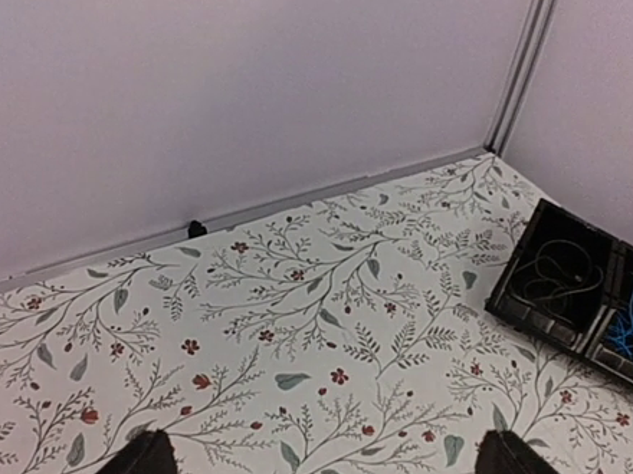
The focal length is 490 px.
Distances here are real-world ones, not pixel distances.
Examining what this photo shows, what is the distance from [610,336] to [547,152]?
1.356 feet

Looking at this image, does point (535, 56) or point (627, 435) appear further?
point (535, 56)

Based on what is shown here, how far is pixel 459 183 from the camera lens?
723 millimetres

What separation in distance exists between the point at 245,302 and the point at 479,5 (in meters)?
0.513

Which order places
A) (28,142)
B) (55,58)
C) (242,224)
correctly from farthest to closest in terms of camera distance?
(242,224)
(28,142)
(55,58)

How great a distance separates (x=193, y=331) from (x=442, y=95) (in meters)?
0.494

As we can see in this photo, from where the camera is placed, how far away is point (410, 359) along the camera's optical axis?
0.472 m

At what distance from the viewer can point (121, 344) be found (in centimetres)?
43.5

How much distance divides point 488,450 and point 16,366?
0.441m

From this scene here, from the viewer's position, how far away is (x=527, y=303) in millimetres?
484

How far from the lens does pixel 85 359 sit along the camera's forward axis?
41.4 centimetres

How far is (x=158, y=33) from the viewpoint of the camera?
16.26 inches

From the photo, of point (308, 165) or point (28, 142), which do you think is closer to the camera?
point (28, 142)

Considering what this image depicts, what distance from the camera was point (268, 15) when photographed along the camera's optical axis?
46.3 centimetres

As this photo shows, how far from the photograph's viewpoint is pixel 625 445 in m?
0.409

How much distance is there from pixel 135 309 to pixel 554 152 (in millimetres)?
696

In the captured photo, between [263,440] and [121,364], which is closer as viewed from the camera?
[263,440]

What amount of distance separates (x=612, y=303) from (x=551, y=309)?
71 mm

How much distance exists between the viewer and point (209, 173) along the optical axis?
1.822 ft

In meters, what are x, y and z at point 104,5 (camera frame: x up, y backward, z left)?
(0.199, -0.366, 0.186)

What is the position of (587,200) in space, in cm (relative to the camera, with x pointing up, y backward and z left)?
(5.7, -73.7, -45.5)

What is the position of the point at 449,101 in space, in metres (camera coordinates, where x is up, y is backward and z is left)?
(0.208, -0.716, -0.205)

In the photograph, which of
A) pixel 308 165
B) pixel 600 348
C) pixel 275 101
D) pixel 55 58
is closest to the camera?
pixel 55 58
